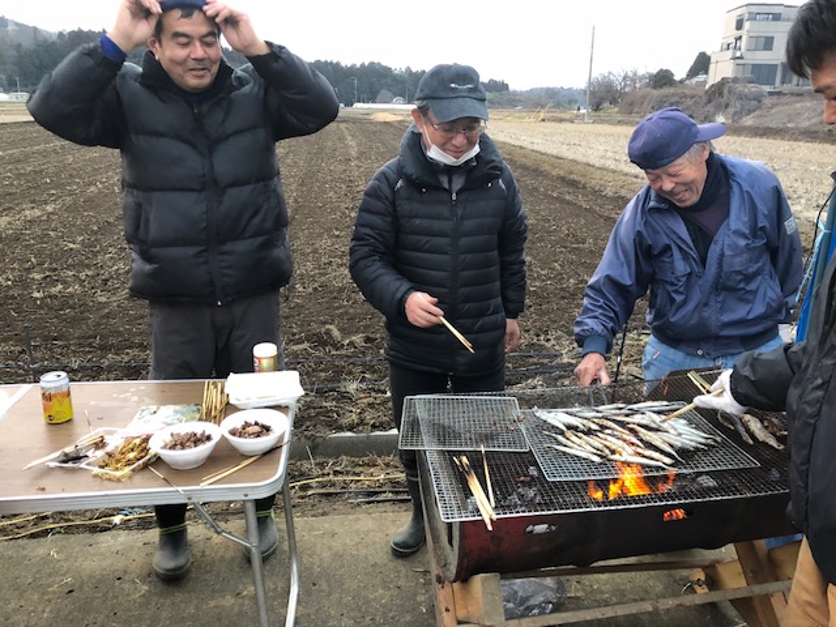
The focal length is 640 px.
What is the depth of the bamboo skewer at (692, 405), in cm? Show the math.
Edges: (663, 421), (721, 390)
True span ≈ 28.4 cm
Span in pixels = √((721 − 663)² + (421 − 390)²) = 66 px
Distance from the camera = focal length × true span ÷ span in pixels = 640 × 28.4 ÷ 66 = 275.4 cm
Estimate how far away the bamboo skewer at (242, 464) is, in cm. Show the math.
Edges: (199, 485), (279, 449)
True span ≈ 31.9 cm
Span in pixels = √((279 − 199)² + (485 − 449)²) = 88 px
Distance from the camera = focal length × true span ÷ span in pixels = 640 × 31.9 ÷ 88 = 232.0 cm
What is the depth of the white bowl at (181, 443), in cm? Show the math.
Edges: (151, 450), (221, 431)
True span ≈ 26.8 cm
Span in pixels = √((221 − 151)² + (450 − 431)²) = 73 px
Distance from the camera = focal length × true span ÷ span in pixels = 640 × 26.8 ÷ 73 = 235.0 cm
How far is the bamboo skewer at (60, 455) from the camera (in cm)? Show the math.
Edges: (24, 469), (103, 435)
True span ≈ 33.1 cm
Span in pixels = √((103 − 24)² + (469 − 435)²) = 86 px
Distance from the camera = focal length × true span ÷ span in pixels = 640 × 33.1 ÷ 86 = 246.3 cm
